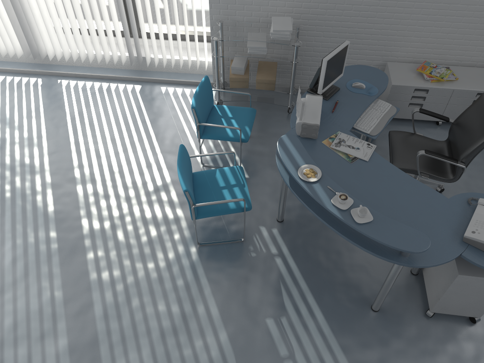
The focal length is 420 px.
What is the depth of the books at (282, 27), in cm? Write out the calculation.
Endpoints: (271, 26), (292, 26)
Physical span ≈ 21.2 cm
Span in pixels = 292 - 271 = 21 px
Distance = focal length × physical span / span in pixels = 420 × 21.2 / 21 = 424.0 cm
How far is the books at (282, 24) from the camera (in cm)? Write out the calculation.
Endpoints: (271, 24), (292, 24)
Physical span ≈ 20.8 cm
Span in pixels = 292 - 271 = 21 px
Distance = focal length × physical span / span in pixels = 420 × 20.8 / 21 = 416.0 cm
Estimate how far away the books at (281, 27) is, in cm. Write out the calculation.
Endpoints: (270, 27), (292, 27)
Physical span ≈ 20.9 cm
Span in pixels = 292 - 270 = 22 px
Distance = focal length × physical span / span in pixels = 420 × 20.9 / 22 = 399.0 cm
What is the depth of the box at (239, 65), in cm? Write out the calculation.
Endpoints: (239, 56), (239, 74)
Physical span ≈ 19.4 cm
Span in pixels = 74 - 56 = 18 px
Distance = focal length × physical span / span in pixels = 420 × 19.4 / 18 = 452.7 cm
